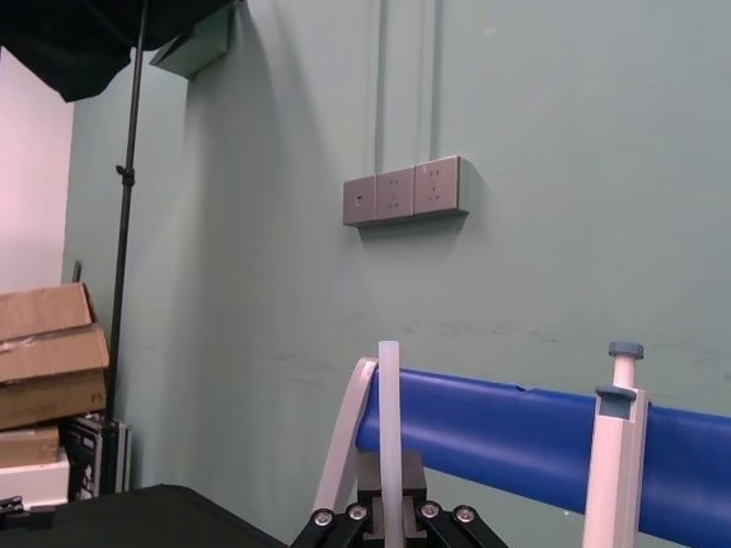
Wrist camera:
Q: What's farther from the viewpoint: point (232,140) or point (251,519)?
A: It would be point (232,140).
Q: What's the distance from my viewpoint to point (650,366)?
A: It's roughly 621 mm from the lens.
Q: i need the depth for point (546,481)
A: Looks like 303 mm.
